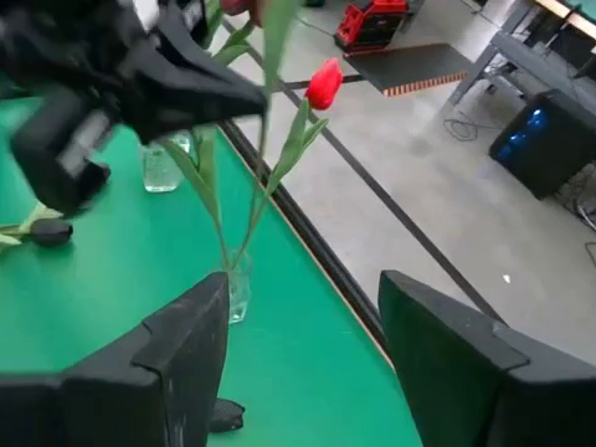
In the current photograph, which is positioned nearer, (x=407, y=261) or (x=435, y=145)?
(x=407, y=261)

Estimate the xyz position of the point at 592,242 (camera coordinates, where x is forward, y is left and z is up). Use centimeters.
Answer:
(243.0, -170.5, -11.2)

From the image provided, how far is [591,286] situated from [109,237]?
8.037 ft

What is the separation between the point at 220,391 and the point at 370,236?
57.58 inches

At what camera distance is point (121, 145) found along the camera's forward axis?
623mm

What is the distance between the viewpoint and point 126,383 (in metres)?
0.043

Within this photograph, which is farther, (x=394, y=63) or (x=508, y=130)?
(x=394, y=63)

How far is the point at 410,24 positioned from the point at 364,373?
3.782 meters

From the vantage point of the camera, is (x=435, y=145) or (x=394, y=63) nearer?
(x=435, y=145)

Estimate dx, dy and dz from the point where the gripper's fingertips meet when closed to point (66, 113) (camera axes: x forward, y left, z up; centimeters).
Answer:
(8.4, 12.0, 7.4)

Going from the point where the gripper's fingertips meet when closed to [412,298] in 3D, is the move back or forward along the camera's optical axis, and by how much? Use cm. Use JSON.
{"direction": "back", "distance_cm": 2.1}

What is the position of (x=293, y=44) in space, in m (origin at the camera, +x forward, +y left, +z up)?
(2.744, 0.033, 1.230)

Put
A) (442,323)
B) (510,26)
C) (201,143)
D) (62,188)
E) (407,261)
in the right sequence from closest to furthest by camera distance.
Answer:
(442,323)
(62,188)
(201,143)
(407,261)
(510,26)

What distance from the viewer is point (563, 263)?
2216mm

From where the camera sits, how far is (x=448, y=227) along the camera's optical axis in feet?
6.827

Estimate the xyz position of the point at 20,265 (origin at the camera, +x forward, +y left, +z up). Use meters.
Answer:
(0.458, 0.334, -0.050)

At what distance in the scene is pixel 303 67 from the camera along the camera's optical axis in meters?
2.594

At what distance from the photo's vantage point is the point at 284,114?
218.5cm

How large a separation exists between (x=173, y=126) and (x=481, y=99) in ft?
10.974

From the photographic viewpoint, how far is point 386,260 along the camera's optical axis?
1.799 m

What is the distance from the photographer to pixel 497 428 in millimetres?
64

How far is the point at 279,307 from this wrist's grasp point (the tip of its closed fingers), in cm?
44.9

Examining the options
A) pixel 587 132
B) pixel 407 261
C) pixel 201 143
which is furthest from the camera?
pixel 587 132

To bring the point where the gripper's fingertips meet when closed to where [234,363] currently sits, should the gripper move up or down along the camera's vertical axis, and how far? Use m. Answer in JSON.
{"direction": "down", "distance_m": 0.150}

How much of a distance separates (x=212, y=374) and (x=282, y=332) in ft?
1.492

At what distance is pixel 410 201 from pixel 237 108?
1.970 meters

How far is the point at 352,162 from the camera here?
2.135 meters
